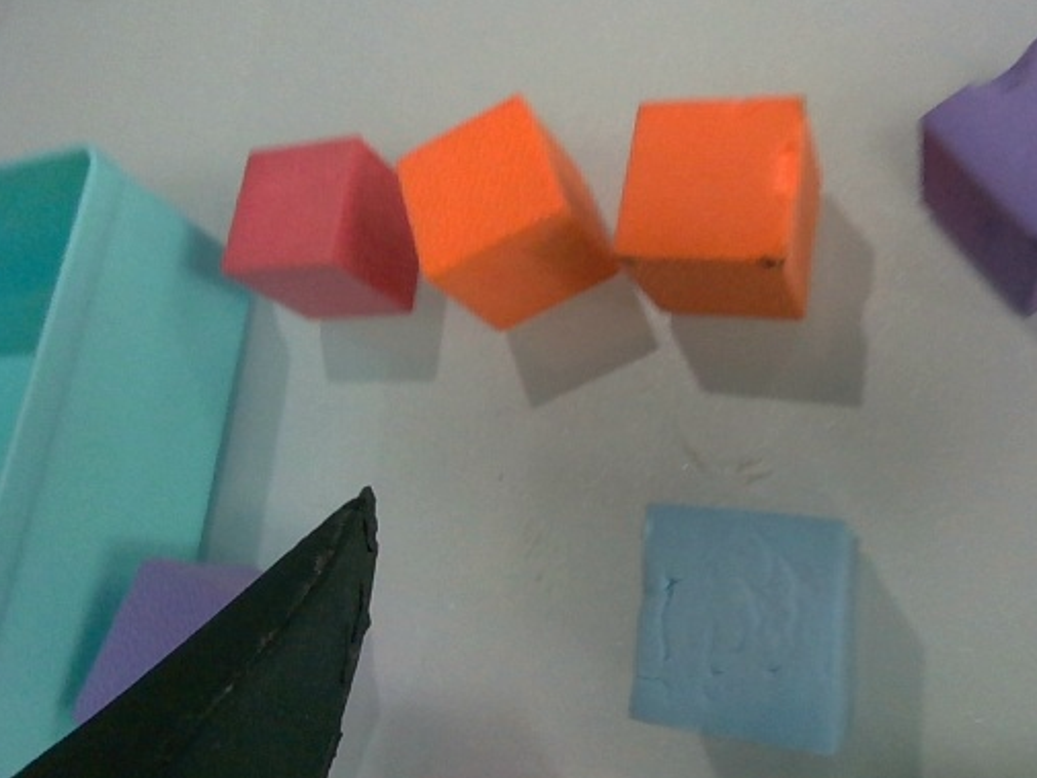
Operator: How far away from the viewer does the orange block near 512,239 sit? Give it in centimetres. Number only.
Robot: 30.1
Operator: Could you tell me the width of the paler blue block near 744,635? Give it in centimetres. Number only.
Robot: 5.8
